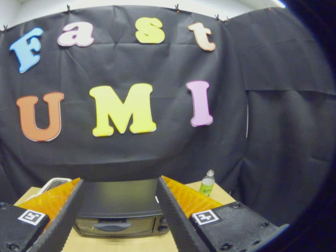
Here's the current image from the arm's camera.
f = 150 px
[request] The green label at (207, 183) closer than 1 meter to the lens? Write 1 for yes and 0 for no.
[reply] 1
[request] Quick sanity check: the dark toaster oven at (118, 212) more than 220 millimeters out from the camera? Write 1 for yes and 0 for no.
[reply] 1
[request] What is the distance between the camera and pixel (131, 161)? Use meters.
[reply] 0.758
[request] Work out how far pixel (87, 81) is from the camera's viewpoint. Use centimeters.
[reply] 67.5
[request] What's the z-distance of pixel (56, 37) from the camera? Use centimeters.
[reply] 56.8
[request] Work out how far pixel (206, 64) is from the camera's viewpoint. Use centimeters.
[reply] 93.1
